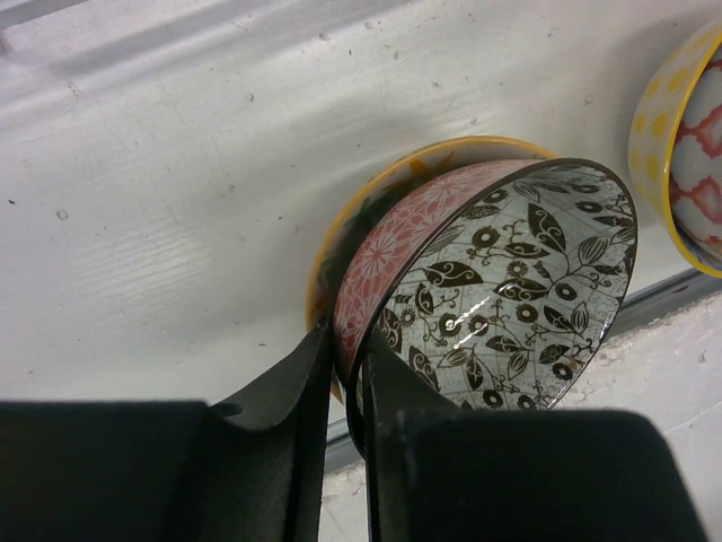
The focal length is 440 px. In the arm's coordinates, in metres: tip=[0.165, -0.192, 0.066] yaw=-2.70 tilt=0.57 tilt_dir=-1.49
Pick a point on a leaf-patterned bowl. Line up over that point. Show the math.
Leaf-patterned bowl: at (492, 276)
Spot straight below the gripper: (344, 347)
Gap right in the image ≈ 0.064 m
Gap up in the image ≈ 0.014 m
Image right, in the arm's axes = (cos(yaw), sin(yaw)) = (cos(-2.70), sin(-2.70)) = (-0.904, -0.427)
Image up, in the arm's axes = (-sin(yaw), cos(yaw)) = (0.427, -0.904)
Move = gap right * image right + gap up * image up = 0.064 * (-0.904, -0.427) + 0.014 * (0.427, -0.904) = (-0.052, -0.040) m
New position = tip + move = (0.165, -0.192) + (-0.052, -0.040) = (0.113, -0.232) m
Distance to move = sqrt((-0.052)^2 + (-0.040)^2) = 0.066 m
Lined up already (within 0.02 m)? 0.066 >= 0.02, so no
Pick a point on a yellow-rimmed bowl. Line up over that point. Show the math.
Yellow-rimmed bowl: at (660, 110)
Spot straight below the gripper: (344, 347)
Gap right in the image ≈ 0.128 m
Gap up in the image ≈ 0.078 m
Image right, in the arm's axes = (cos(yaw), sin(yaw)) = (cos(-2.70), sin(-2.70)) = (-0.904, -0.427)
Image up, in the arm's axes = (-sin(yaw), cos(yaw)) = (0.427, -0.904)
Move = gap right * image right + gap up * image up = 0.128 * (-0.904, -0.427) + 0.078 * (0.427, -0.904) = (-0.082, -0.125) m
New position = tip + move = (0.165, -0.192) + (-0.082, -0.125) = (0.083, -0.317) m
Distance to move = sqrt((-0.082)^2 + (-0.125)^2) = 0.149 m
Lined up already (within 0.02 m)? 0.149 >= 0.02, so no
